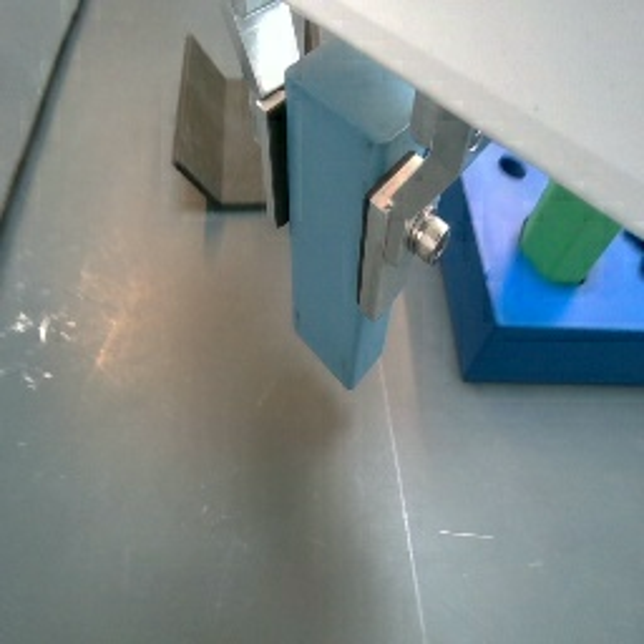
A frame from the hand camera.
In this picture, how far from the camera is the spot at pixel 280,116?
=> 5.2 inches
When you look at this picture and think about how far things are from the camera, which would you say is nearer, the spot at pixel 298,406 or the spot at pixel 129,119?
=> the spot at pixel 298,406
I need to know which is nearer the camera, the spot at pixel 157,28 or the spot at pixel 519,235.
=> the spot at pixel 519,235
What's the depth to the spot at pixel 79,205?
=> 11.2 inches
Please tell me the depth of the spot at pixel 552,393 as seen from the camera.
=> 9.8 inches
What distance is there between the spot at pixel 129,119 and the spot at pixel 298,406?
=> 9.5 inches
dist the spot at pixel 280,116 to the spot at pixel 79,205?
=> 8.7 inches
